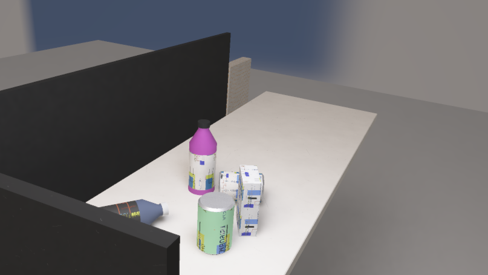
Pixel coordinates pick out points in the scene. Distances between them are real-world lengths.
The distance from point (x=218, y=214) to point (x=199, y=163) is 24.6 centimeters.
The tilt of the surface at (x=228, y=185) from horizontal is 58 deg.
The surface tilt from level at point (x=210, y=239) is 90 deg.
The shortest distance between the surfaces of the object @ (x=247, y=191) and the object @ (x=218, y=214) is 2.5 centimeters.
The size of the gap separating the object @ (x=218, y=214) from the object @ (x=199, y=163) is 16.9 centimeters.
